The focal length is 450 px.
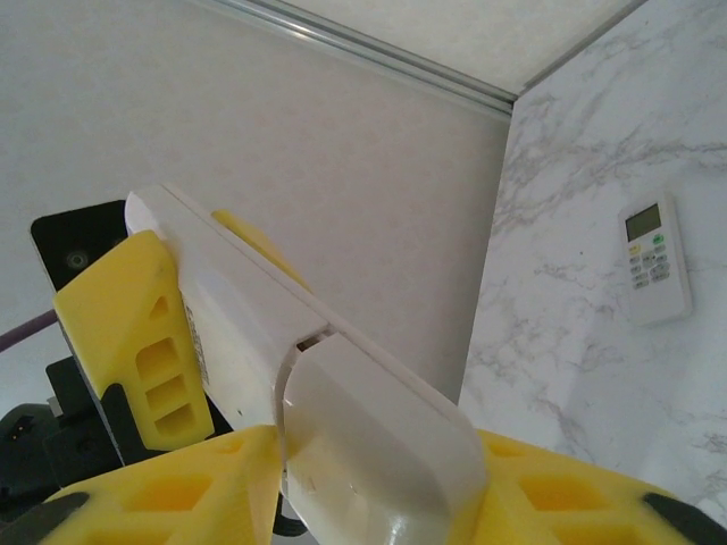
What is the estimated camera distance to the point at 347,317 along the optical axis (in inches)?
29.43

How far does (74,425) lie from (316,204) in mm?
621

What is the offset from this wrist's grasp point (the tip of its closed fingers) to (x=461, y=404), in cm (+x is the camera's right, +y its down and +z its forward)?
(15.6, 16.9, 61.8)

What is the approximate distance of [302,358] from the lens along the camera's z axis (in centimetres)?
8.0

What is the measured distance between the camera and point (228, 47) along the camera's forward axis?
0.73 m

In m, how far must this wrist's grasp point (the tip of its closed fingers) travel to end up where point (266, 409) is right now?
0.02

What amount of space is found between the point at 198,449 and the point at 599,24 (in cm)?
74.9

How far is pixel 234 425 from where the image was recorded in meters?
0.12

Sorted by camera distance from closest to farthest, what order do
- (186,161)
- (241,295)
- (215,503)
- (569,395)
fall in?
(215,503), (241,295), (569,395), (186,161)

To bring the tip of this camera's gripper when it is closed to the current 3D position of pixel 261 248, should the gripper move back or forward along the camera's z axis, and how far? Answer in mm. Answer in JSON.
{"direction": "forward", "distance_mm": 27}

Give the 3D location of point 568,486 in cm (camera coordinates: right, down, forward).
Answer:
(3.2, 3.3, 7.0)

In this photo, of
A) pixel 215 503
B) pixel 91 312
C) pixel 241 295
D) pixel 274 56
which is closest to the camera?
pixel 215 503

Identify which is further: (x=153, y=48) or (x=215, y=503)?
(x=153, y=48)

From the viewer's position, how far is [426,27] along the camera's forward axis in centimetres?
70.5

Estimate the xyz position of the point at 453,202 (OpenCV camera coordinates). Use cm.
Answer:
(16.6, -13.5, 82.0)

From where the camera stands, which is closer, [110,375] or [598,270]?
[110,375]

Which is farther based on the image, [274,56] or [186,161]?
[274,56]

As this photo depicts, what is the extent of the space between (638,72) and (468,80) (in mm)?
340

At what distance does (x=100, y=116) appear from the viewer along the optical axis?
66.8cm

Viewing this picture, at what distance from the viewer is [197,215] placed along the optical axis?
0.12 m

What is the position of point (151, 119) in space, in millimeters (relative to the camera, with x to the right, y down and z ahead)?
(-327, -242, 686)

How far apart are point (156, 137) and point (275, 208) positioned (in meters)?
0.21

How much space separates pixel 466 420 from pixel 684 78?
0.54m

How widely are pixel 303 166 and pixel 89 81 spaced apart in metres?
0.34

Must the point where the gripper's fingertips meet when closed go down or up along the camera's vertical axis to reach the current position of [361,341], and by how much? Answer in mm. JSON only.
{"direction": "up", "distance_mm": 24}

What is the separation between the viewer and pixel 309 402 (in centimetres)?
7.9

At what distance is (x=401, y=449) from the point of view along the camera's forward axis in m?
0.07
